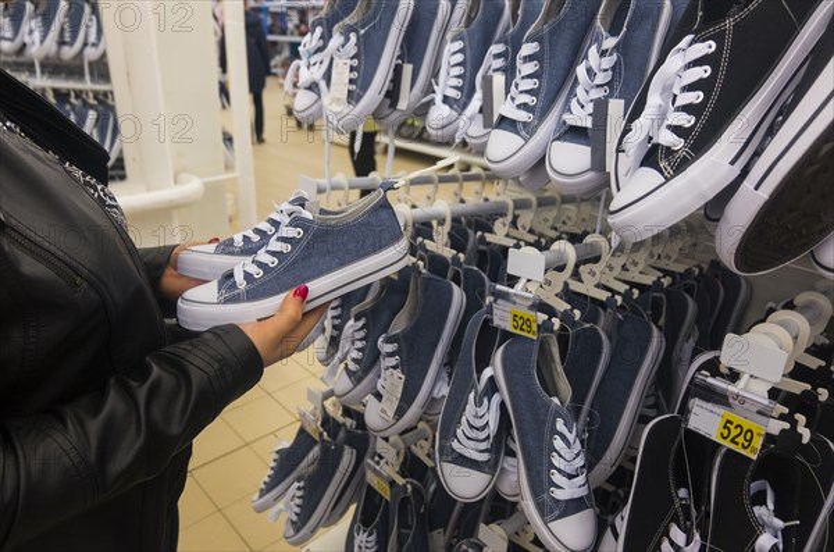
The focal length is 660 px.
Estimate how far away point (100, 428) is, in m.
0.47
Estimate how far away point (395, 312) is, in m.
0.87
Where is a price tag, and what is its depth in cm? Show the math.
Pixel: (726, 427)
Opposite edges: (690, 409), (761, 445)
Size in the image = √((761 − 690)² + (445 − 409)²) = 80 px
Physical size ≈ 6.7 cm
Distance from the camera = focal length × physical size / size in the image = 660 × 6.7 / 80 = 55.3 cm
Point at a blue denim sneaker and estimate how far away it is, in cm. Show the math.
Pixel: (305, 262)
Opposite edges: (180, 317), (399, 225)
Size in the image = √((399 − 180)² + (317 − 225)²) = 238 px
Physical size ≈ 24.2 cm
Distance from the camera = focal length × physical size / size in the image = 660 × 24.2 / 238 = 67.1 cm
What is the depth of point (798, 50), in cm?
45.0
